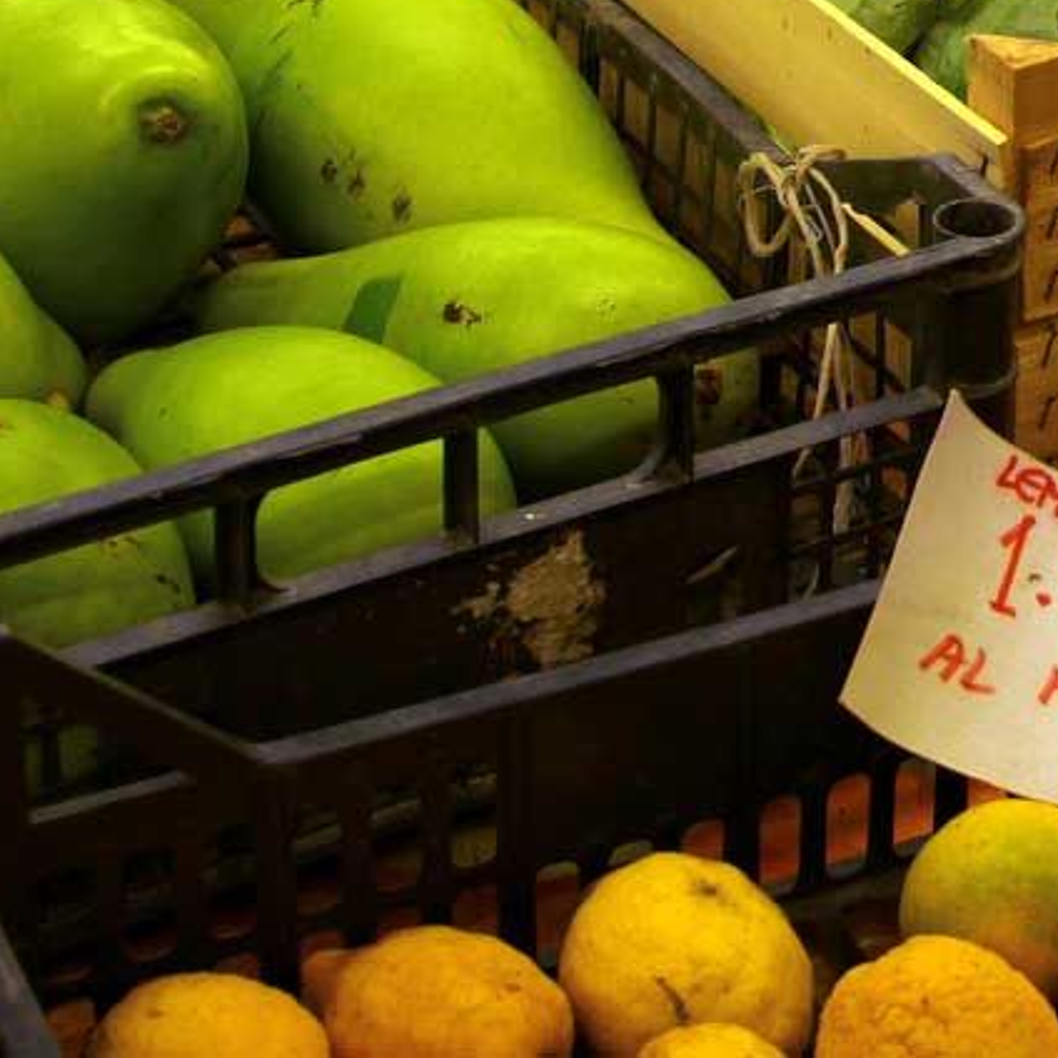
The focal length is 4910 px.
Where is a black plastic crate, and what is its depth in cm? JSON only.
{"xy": [802, 762], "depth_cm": 119.8}
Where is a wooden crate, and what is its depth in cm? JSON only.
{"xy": [1044, 91], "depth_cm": 132.9}
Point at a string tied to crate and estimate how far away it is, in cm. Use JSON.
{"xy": [819, 255], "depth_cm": 130.9}
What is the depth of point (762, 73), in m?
1.43
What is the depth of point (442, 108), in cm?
137.6
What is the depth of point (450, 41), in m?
1.39
